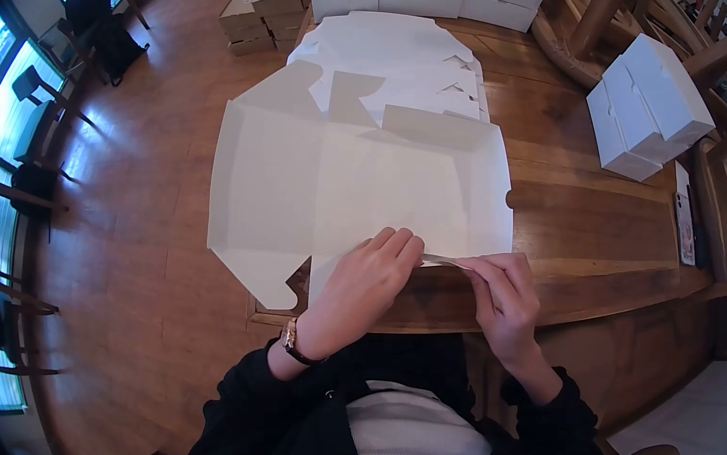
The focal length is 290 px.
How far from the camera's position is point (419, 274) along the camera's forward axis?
34.3 cm

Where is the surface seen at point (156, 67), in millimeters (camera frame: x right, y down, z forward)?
(-1566, -1143, 1507)

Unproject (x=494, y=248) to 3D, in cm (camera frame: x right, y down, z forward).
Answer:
(14.6, 2.4, 30.5)

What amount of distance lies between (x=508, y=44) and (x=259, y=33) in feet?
4.53

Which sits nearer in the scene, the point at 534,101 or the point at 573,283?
the point at 573,283

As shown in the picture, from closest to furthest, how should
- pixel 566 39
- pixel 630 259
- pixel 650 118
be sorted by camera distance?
pixel 650 118, pixel 630 259, pixel 566 39

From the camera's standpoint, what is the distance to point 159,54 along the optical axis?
1564 mm

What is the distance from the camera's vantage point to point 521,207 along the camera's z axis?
1.191ft

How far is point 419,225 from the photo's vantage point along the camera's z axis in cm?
34.6

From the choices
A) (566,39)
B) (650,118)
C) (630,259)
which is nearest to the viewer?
(650,118)

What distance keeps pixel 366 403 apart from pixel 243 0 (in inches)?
69.61

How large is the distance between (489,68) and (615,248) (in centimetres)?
38.3

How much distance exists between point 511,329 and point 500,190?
150mm

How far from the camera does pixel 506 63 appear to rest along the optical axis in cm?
43.3

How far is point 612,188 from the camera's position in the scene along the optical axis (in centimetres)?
36.6

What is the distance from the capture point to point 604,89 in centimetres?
34.8

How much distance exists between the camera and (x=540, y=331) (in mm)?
552

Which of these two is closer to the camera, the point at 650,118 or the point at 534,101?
the point at 650,118

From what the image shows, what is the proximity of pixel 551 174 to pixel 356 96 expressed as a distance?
1.020 ft

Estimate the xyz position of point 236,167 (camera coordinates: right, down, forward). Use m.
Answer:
(-0.139, -0.063, 0.290)

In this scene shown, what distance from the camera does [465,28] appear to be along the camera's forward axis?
0.46m

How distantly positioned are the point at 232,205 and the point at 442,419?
0.36 metres

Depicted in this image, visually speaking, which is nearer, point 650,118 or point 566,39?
point 650,118
